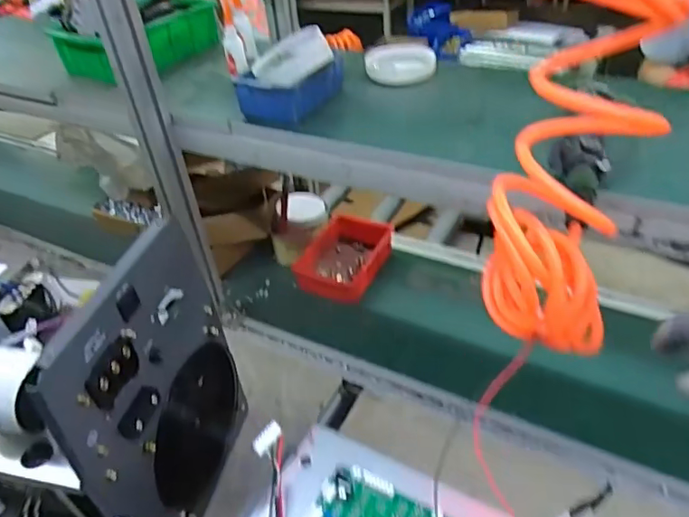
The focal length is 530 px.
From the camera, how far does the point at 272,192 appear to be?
105.8 cm

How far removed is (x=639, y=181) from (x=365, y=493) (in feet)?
1.310

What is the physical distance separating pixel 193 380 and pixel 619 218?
50.2 centimetres

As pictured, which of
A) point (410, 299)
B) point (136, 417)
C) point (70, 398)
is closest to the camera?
point (70, 398)

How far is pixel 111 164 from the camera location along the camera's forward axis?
1.123 metres

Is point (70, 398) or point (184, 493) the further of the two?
point (184, 493)

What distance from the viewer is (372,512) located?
0.433m

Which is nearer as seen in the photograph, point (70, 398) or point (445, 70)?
point (70, 398)

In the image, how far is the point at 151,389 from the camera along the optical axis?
21.56 inches

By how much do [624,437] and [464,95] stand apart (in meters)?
0.561

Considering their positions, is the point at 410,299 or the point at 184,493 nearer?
the point at 184,493

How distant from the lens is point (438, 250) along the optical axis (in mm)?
1075

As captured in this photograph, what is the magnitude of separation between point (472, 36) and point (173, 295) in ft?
4.913

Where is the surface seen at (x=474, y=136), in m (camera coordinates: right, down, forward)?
(0.159, -0.149, 0.656)

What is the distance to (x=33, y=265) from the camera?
2.030ft

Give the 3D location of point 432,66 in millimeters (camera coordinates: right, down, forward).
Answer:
(128, -280, 779)

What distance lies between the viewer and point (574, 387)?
0.825 m

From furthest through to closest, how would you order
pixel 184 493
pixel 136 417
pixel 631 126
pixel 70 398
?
pixel 184 493
pixel 136 417
pixel 70 398
pixel 631 126

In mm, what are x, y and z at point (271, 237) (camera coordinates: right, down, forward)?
(-145, -42, 1063)

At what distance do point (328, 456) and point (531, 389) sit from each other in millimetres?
453

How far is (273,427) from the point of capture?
1.621 ft

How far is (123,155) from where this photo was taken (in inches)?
47.44

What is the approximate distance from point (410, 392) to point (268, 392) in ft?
0.735
